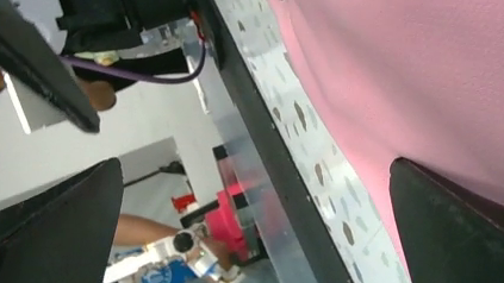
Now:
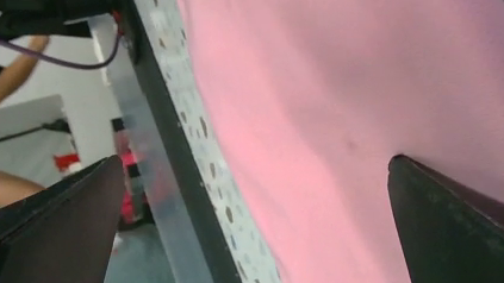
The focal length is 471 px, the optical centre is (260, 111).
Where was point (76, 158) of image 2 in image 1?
[193, 198]
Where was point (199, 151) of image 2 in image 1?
[300, 153]
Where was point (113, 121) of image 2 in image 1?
[215, 149]
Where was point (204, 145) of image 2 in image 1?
[304, 143]
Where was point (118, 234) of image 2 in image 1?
[233, 271]
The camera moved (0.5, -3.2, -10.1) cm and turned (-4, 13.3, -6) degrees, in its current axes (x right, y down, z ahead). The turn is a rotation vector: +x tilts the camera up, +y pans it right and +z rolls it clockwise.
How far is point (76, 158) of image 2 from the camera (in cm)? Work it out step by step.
In image 1: (193, 198)
Lens distortion: small
With the camera's turn undone = (193, 198) rotated by (4, -13.3, 6) degrees = (69, 155)
Disparity in x = 69 - 76 = -7 px, too small to triangulate
Depth: about 255.1 cm
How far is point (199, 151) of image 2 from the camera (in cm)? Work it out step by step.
In image 1: (300, 153)
Lens distortion: small
With the camera's turn undone = (300, 153) rotated by (4, -13.3, 6) degrees = (187, 118)
Disparity in y = 118 - 151 = -33 px
Pixels from centre = 118 - 111 = 7 px
Depth = (focal length * move down - pixels from centre * move ahead) / disparity = (471 * (-3.2) - 7 * (-10.1)) / (-33) = (-1507.2 - (-70.7)) / (-33) = -1436.5 / (-33) = 43.5 cm
